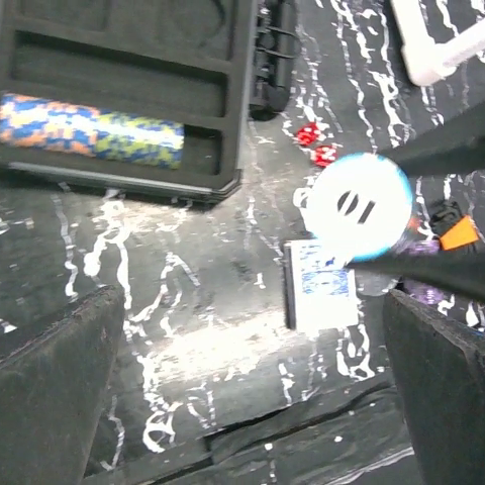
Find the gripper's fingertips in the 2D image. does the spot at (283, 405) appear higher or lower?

lower

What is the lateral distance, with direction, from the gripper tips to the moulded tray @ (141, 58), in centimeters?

9.6 centimeters left

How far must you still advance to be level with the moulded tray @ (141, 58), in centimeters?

roughly 27.6 centimeters

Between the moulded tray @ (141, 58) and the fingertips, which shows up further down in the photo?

the fingertips

